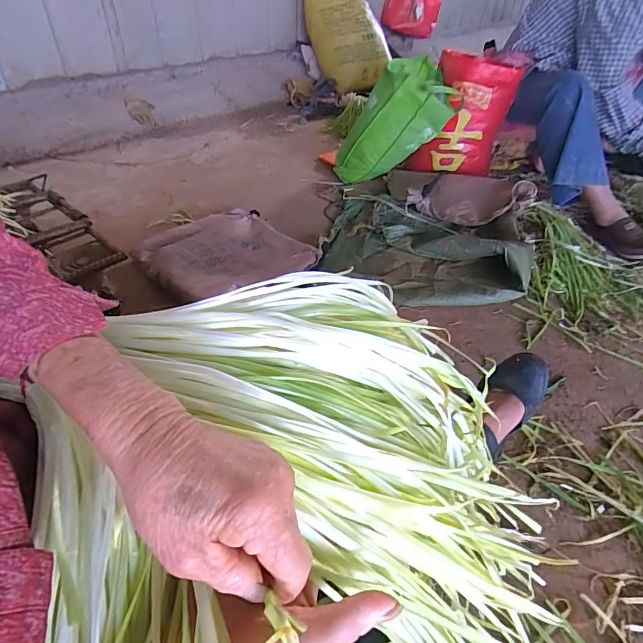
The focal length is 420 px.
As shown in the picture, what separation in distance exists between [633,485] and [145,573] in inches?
27.80

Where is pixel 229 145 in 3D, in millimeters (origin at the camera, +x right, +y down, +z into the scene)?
(-355, -681, 1611)

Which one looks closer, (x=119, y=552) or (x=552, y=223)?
(x=119, y=552)

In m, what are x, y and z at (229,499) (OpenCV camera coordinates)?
(-0.041, 0.079, 0.185)

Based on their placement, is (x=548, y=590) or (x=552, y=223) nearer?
(x=548, y=590)

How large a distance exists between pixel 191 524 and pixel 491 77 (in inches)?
52.35

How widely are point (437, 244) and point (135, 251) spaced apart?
2.462 ft

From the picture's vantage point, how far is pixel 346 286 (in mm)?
384

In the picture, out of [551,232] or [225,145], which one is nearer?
[551,232]

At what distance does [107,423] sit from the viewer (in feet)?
0.658

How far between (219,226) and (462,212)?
68.4 centimetres

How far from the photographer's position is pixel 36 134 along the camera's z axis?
1563 mm

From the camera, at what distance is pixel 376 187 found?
133.7 centimetres

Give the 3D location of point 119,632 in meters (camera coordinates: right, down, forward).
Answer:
(-0.105, 0.162, 0.217)

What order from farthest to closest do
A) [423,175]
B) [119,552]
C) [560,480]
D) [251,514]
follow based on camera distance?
1. [423,175]
2. [560,480]
3. [119,552]
4. [251,514]

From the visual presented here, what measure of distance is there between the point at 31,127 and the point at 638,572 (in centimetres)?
209.7

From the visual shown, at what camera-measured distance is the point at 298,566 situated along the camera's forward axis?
196 mm

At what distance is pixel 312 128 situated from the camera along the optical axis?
5.966 feet

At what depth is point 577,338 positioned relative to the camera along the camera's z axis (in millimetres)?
880

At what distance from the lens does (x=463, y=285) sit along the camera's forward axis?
964mm

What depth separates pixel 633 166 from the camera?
4.766 ft

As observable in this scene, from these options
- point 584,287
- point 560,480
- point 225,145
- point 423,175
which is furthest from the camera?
point 225,145

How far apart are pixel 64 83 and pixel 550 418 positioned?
194.9 cm
